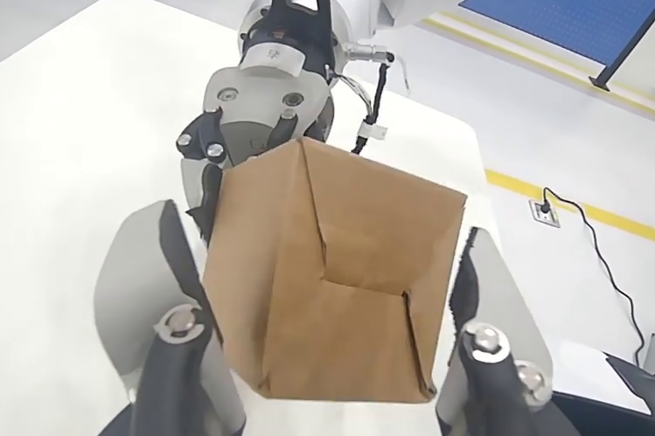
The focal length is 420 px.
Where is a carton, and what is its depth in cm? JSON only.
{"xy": [337, 283], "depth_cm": 13.9}
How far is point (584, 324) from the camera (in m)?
1.367
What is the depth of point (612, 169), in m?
2.184
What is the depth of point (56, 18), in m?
1.610
